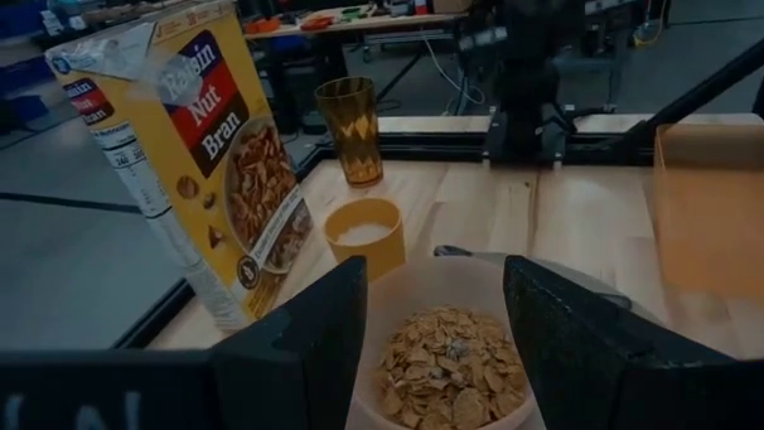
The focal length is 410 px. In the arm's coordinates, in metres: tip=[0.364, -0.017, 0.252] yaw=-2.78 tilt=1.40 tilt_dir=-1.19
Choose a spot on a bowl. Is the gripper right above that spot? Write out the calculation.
Bowl: at (440, 380)
Going straight down, the gripper lands: below the picture
Offset right in the picture ≈ -0.006 m
Offset up in the picture ≈ 0.123 m
Picture right, in the arm's axes = (cos(yaw), sin(yaw)) = (cos(-2.78), sin(-2.78)) = (-0.935, -0.354)
Picture up, in the arm's axes = (-sin(yaw), cos(yaw)) = (0.354, -0.935)
Move = offset right × picture right + offset up × picture up = -0.006 × (-0.935, -0.354) + 0.123 × (0.354, -0.935) = (0.049, -0.113) m
Goal = tip + move = (0.364, -0.017) + (0.049, -0.113) = (0.413, -0.130) m
Length of the move = √(0.049² + (-0.113)²) = 0.123 m
Lined up (within 0.02 m)? 0.123 ≥ 0.02, so no
